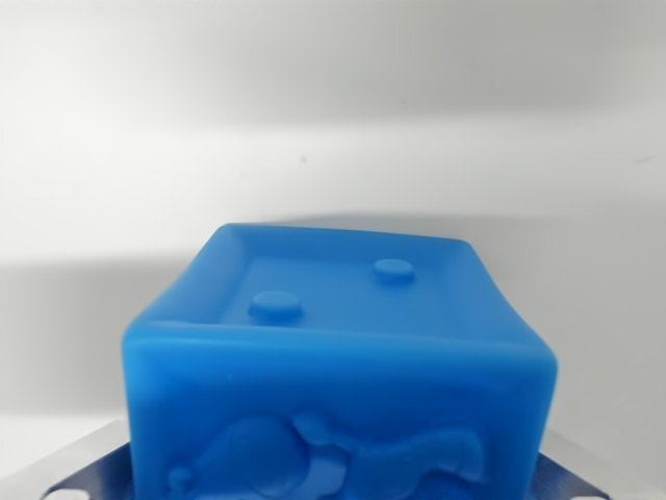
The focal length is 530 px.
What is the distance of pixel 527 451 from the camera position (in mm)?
73

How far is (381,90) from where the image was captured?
10.4 cm

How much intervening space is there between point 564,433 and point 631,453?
1.8cm

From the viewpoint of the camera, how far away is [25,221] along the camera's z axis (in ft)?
0.369

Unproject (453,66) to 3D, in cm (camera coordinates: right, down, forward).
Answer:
(2.2, -3.6, 10.3)

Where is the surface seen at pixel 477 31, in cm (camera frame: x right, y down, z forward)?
(2.6, -4.2, 10.1)

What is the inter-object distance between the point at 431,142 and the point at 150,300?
70 mm

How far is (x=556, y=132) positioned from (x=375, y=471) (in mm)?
75

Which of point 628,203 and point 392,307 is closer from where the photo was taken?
point 392,307

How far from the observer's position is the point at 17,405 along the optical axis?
0.125 meters

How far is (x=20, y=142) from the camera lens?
10.8cm

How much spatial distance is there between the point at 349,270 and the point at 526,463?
0.133ft

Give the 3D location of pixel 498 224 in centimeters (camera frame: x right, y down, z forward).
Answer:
(3.4, -0.6, 11.2)

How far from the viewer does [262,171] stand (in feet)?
0.358

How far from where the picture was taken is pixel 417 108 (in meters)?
0.105

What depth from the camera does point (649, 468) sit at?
13.0 centimetres

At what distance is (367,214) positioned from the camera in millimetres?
112

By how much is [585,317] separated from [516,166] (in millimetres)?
38

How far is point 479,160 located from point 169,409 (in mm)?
75

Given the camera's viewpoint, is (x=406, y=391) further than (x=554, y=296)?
No
